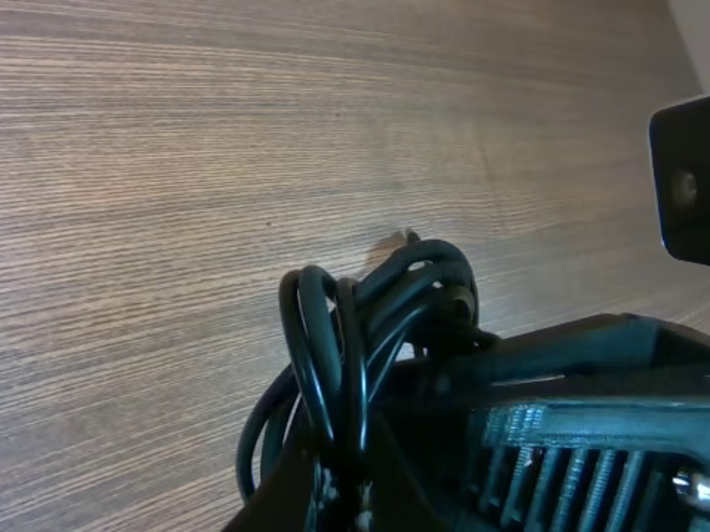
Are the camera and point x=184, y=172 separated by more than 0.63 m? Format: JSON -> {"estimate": false}
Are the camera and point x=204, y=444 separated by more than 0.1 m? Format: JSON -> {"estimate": true}
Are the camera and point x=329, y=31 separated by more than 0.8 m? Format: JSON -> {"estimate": false}
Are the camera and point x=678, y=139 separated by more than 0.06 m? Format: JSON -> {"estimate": true}
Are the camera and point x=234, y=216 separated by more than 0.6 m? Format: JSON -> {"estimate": false}
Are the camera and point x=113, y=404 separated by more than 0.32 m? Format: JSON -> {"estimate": false}
